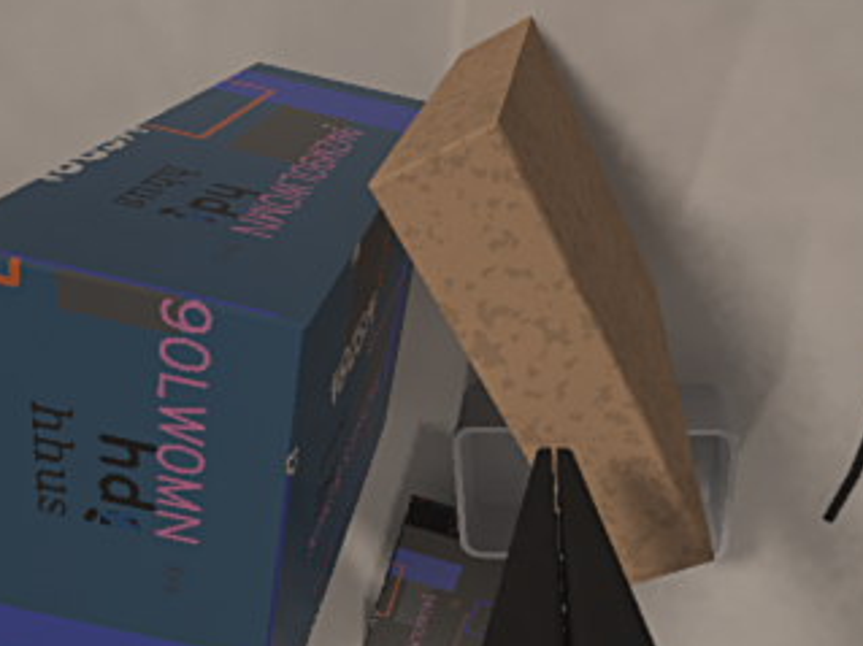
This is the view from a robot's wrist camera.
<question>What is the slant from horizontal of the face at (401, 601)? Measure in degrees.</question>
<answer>~0°</answer>
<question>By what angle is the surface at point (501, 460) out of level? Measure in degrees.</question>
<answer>~0°</answer>
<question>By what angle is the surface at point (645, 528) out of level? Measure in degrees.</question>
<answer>~0°</answer>
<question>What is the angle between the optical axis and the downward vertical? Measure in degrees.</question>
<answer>~28°</answer>
